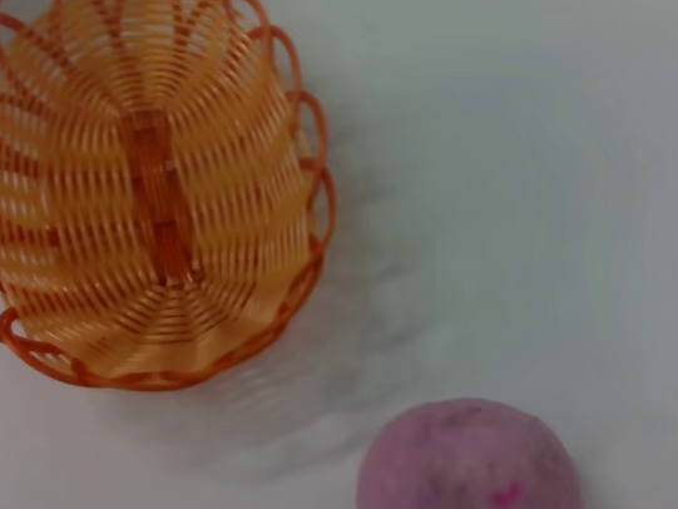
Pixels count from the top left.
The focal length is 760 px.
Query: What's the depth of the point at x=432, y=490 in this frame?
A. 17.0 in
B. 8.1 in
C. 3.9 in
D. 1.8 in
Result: B.
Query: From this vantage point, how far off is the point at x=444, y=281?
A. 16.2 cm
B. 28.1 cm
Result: B.
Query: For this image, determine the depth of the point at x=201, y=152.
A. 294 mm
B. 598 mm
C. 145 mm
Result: A.
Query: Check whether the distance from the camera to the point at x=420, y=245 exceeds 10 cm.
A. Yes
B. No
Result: A.
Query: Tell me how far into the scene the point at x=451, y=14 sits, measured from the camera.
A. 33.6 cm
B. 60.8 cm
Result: A.
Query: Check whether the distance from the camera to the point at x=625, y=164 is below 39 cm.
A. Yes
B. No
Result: A.
